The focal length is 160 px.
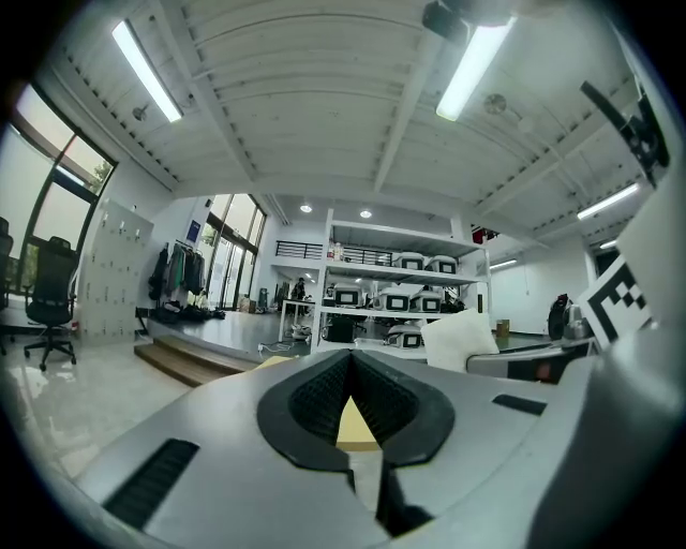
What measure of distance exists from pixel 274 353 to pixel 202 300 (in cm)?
299.4

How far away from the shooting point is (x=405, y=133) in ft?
4.571

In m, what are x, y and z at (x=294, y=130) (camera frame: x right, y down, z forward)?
(-0.604, -1.613, 1.448)

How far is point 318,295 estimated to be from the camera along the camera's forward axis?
1.391 meters

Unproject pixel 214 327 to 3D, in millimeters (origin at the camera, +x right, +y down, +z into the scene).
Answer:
(-2514, 1069, 2480)

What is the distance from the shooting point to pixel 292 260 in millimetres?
7226

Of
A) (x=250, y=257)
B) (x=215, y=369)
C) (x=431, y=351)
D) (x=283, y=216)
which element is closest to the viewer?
(x=431, y=351)

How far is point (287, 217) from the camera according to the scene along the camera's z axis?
7.147 meters

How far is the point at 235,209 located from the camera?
4.532 meters

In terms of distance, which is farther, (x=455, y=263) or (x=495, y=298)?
(x=495, y=298)

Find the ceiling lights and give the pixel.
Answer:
(468, 64)

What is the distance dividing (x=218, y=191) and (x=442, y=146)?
3.365m

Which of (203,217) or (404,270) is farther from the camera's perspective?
(203,217)

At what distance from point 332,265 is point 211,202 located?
404.7 centimetres

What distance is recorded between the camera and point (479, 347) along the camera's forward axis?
14.1cm

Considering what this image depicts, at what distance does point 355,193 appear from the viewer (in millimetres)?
2194

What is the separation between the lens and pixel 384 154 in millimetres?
1626

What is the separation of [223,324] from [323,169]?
11.682 feet
